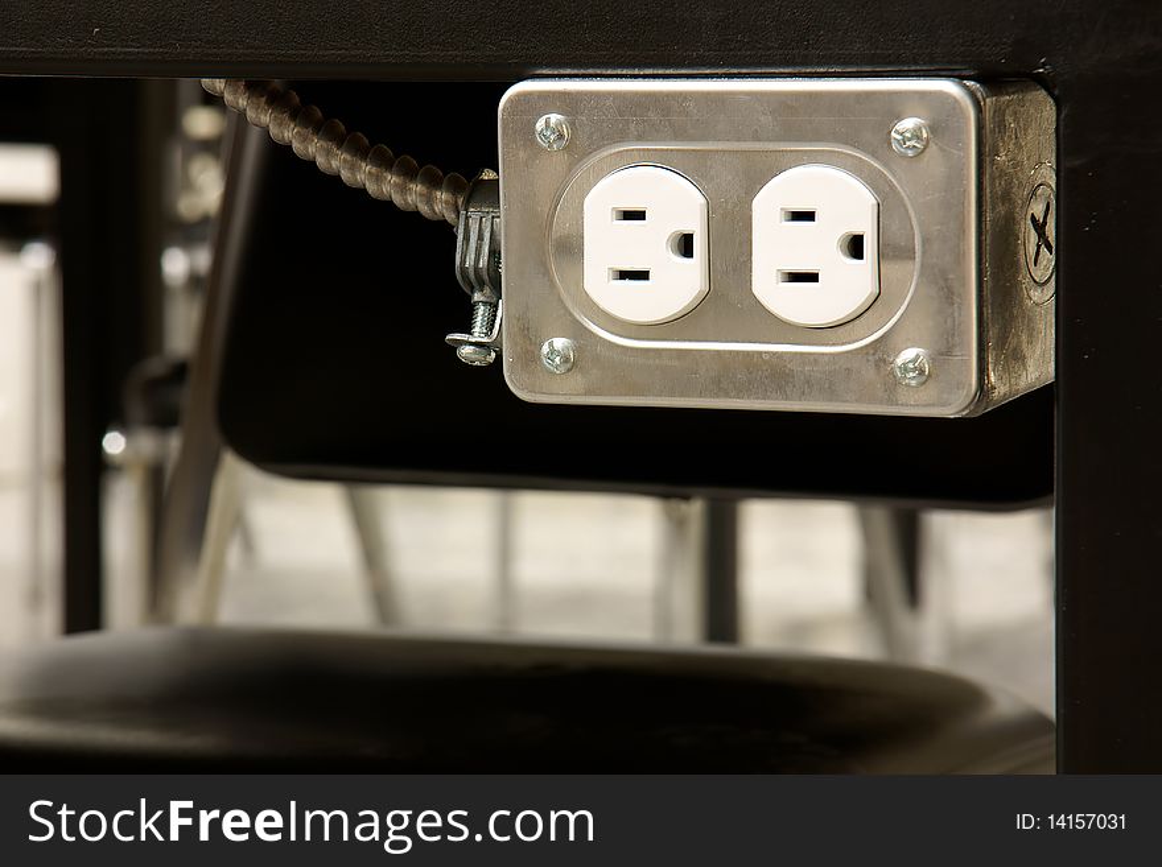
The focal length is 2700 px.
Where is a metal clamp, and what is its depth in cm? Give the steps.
Pixel: (479, 269)
Opposite edges: (477, 364), (485, 169)
Span in pixels = √((485 - 477)² + (364 - 169)²) = 195 px
True span ≈ 4.7 cm
Depth = focal length · true span / span in pixels = 2700 · 4.7 / 195 = 65.1 cm
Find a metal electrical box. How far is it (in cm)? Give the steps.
Pixel: (753, 221)
Opposite edges: (503, 240), (1054, 244)
Span in pixels = √((1054 - 503)² + (244 - 240)²) = 551 px
True span ≈ 12.0 cm
Depth = focal length · true span / span in pixels = 2700 · 12.0 / 551 = 58.8 cm
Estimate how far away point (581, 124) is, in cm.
59.9
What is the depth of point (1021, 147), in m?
0.586
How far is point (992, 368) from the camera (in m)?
0.584
